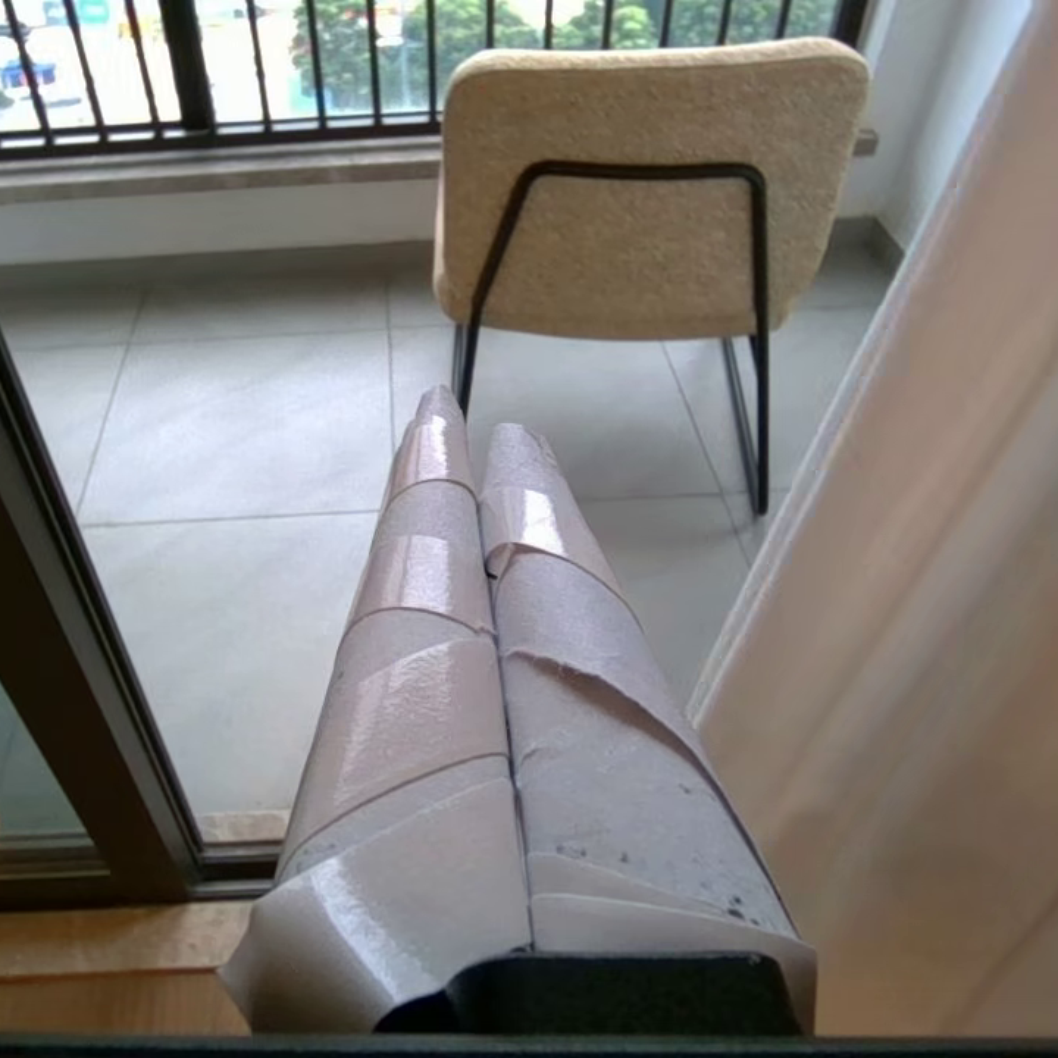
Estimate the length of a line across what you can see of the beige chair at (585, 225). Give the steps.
Actual size ≈ 54.9 cm
Edge pixels: (440, 190), (809, 280)
Size in pixels = sqrt((809 - 440)^2 + (280 - 190)^2) = 380 px
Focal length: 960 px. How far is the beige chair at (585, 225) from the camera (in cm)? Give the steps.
Depth = focal length * actual size / size in pixels = 960 * 54.9 / 380 = 138.7 cm
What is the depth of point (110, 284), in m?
2.286
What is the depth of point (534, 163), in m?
1.266
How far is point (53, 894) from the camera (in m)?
1.177
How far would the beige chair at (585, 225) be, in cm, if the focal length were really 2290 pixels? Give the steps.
Depth = focal length * actual size / size in pixels = 2290 * 54.9 / 380 = 330.8 cm
